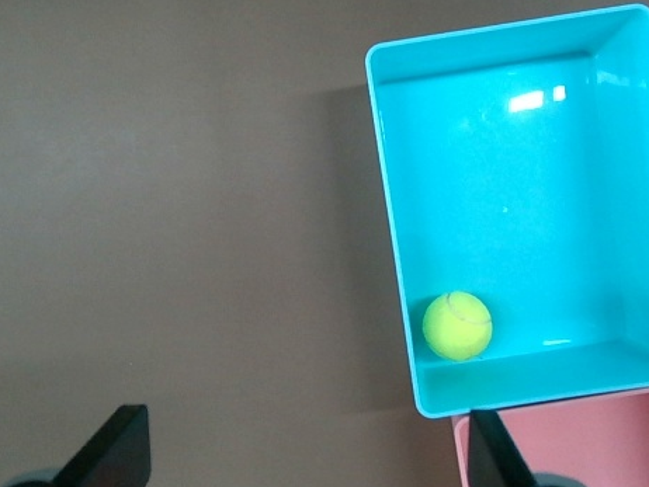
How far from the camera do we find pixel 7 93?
573 mm

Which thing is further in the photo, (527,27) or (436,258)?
(436,258)

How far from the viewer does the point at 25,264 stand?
0.586 meters

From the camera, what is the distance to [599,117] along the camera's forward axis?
0.534 meters

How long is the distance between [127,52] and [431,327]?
416mm

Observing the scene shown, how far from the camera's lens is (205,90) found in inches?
21.99

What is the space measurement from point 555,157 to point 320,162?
240mm

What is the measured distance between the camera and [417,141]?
0.548m

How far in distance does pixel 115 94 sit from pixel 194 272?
0.662 ft

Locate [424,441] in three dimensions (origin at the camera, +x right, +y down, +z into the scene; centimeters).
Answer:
(10.6, 20.8, 57.2)

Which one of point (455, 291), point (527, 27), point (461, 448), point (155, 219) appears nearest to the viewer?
point (527, 27)

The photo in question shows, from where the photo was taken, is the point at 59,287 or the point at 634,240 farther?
the point at 59,287

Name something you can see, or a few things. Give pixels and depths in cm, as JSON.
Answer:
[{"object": "ball", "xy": [457, 324], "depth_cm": 50.4}]

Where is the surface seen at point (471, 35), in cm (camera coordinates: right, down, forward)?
(12.3, -17.5, 44.5)

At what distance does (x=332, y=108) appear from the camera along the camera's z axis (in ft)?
1.809

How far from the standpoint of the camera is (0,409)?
0.600 metres

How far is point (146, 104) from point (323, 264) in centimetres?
24.7

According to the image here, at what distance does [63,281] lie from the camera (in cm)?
58.5
